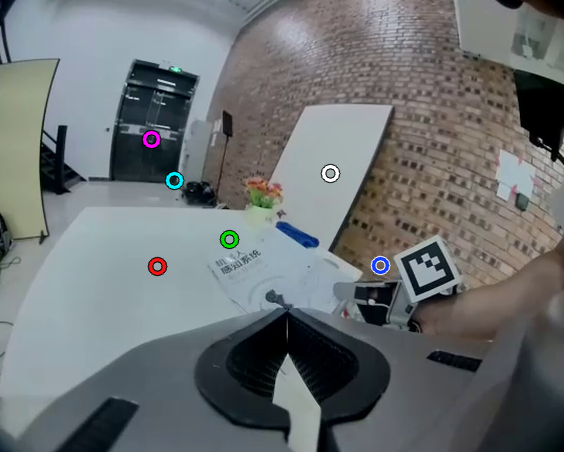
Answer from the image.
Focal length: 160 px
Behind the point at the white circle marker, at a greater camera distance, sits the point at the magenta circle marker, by 219 centimetres.
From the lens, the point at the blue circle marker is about 108 centimetres away.
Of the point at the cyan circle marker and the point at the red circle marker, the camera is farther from the point at the cyan circle marker.
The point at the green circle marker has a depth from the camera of 47 centimetres.
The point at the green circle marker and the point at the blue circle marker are 113 centimetres apart.
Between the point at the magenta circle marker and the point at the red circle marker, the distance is 514 centimetres.
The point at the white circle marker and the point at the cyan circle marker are 485 centimetres apart.
